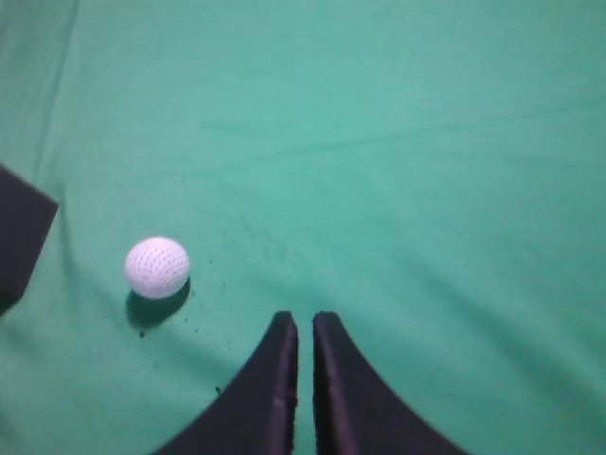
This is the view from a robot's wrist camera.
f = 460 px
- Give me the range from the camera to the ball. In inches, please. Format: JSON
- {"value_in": 11.3}
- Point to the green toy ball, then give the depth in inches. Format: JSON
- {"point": null, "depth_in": null}
